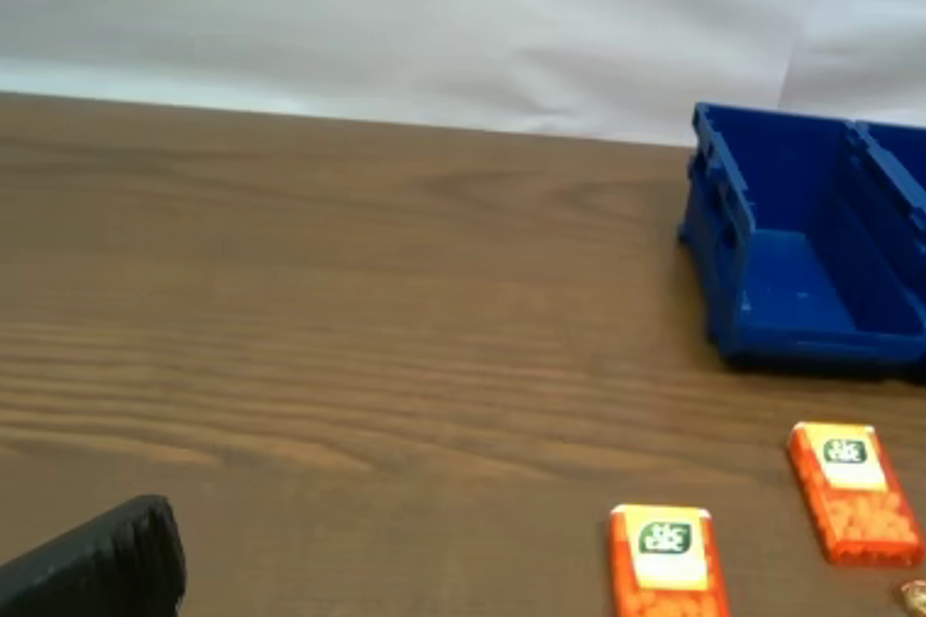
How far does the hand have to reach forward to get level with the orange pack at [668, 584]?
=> Around 12.6 cm forward.
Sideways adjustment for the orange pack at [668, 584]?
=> Approximately 3.4 cm to the right.
